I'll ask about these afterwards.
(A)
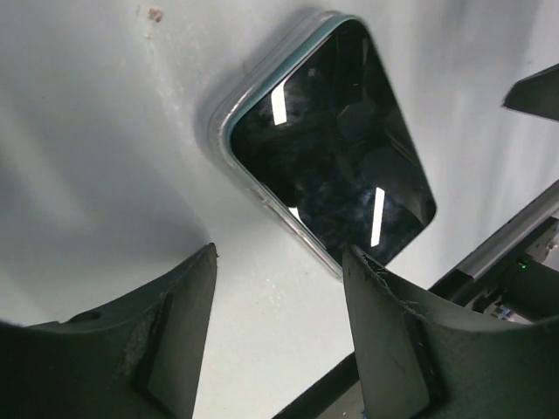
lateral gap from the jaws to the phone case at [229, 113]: Left 1.8 centimetres
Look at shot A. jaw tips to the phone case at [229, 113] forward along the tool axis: 2.7 centimetres
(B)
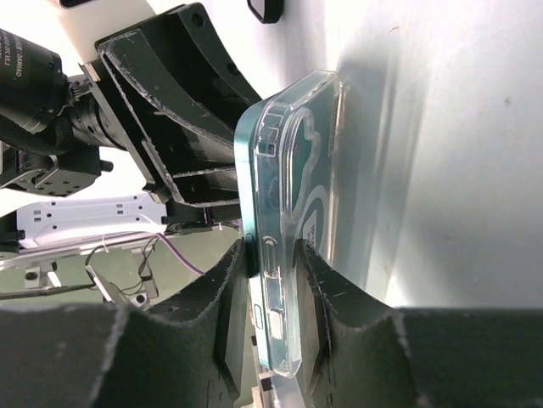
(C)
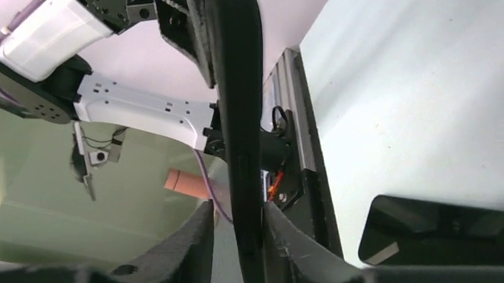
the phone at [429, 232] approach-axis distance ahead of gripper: 4.5 centimetres
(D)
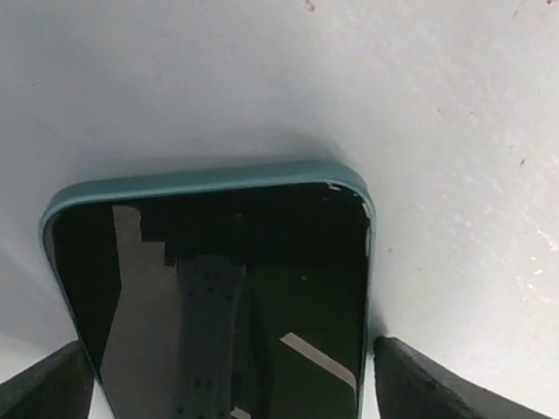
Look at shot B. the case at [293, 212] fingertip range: 2.2 centimetres
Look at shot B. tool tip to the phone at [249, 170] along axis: 0.9 centimetres
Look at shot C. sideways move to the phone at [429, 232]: Right 15.5 centimetres
